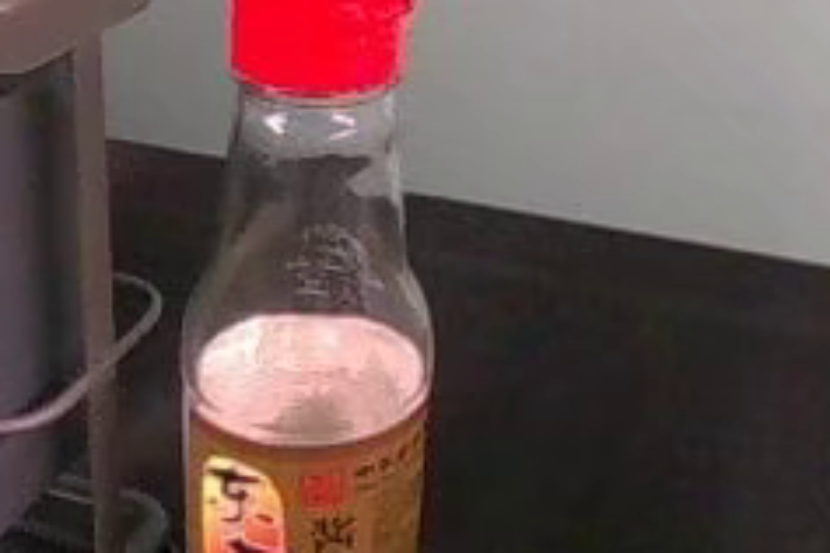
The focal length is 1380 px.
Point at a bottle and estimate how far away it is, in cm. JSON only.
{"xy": [309, 348], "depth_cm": 23.8}
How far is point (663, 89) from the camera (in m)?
0.80
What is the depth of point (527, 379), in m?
0.42
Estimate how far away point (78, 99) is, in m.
0.24
